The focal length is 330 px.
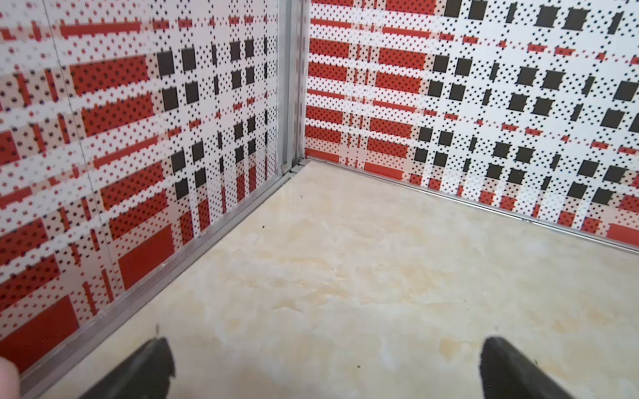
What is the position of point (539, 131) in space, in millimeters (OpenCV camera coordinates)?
(303, -89, 440)

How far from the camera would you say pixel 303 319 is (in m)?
0.293

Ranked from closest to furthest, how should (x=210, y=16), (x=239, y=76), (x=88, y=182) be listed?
1. (x=88, y=182)
2. (x=210, y=16)
3. (x=239, y=76)

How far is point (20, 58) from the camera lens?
0.211 meters

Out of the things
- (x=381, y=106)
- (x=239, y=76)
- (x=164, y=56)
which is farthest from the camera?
(x=381, y=106)

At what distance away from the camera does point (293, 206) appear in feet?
1.426

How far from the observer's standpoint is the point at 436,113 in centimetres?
48.2

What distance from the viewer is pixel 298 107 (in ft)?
1.764

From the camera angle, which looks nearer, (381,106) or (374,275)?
(374,275)

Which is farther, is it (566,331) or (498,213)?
(498,213)

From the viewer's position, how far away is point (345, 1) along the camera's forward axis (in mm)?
455

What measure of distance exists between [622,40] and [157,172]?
1.784 ft

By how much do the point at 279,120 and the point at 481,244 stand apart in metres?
0.344

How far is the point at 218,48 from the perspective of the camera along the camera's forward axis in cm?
37.1

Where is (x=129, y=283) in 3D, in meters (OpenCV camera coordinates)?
(-0.201, 0.081, 0.353)

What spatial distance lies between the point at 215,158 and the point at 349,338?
266mm

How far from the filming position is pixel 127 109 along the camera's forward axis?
29.2cm

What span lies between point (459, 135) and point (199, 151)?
14.56 inches

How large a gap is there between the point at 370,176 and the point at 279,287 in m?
0.256

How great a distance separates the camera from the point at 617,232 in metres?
0.458

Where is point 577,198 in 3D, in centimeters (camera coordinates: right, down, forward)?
(36.6, -0.3, 46.2)

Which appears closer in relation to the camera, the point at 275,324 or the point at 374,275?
the point at 275,324

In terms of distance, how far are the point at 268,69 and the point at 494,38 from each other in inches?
12.34
